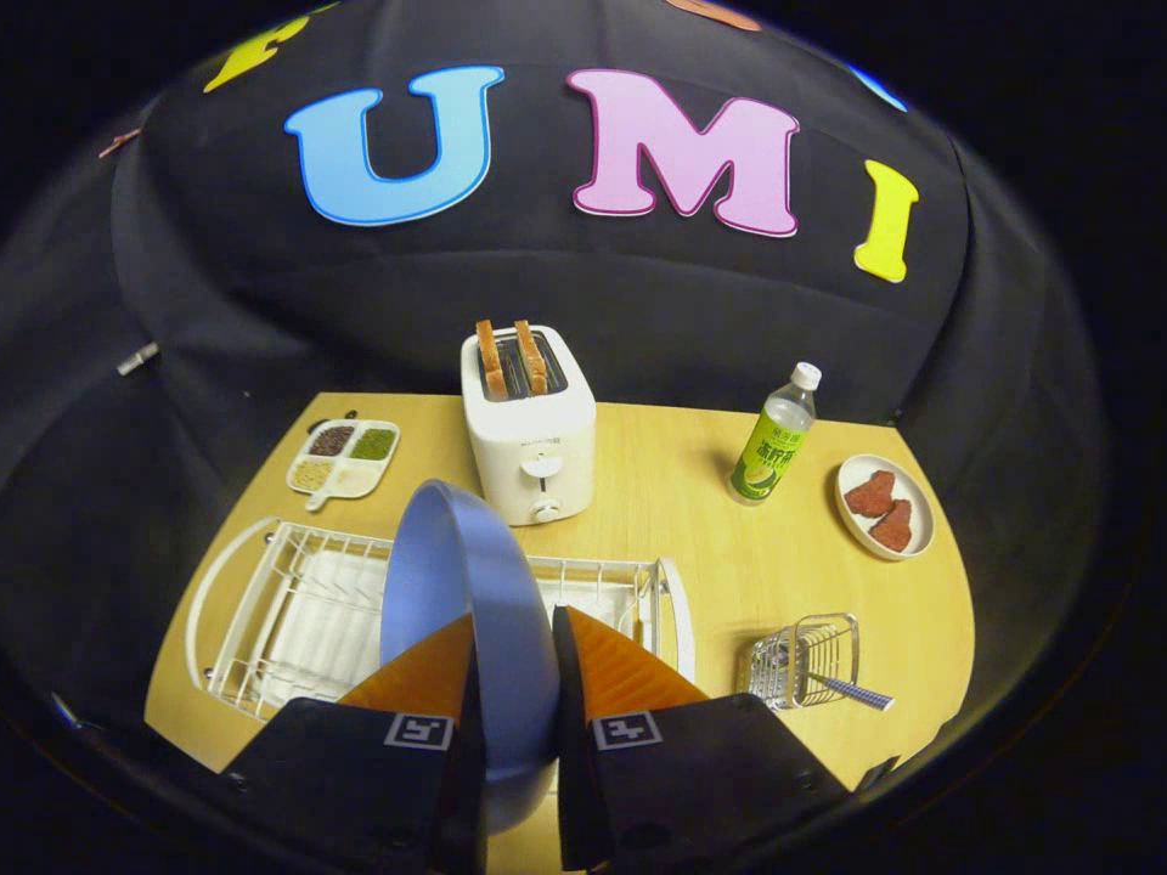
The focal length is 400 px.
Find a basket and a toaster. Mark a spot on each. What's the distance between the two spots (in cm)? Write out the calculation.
Basket: at (805, 661), depth: about 26.1 cm
Toaster: at (530, 439), depth: about 34.5 cm
Gap across the image: about 35.9 cm
Depth gap = 34.5 - 26.1 = 8.4 cm
Distance = sqrt(gap across the image^2 + depth gap^2) = sqrt(35.9^2 + 8.4^2) = 36.9 cm
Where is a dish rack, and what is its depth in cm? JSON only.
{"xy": [287, 621], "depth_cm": 33.7}
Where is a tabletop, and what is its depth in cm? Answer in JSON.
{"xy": [689, 534], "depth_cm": 42.1}
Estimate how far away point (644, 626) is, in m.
0.33
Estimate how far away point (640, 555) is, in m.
0.41
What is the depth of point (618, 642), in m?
0.11
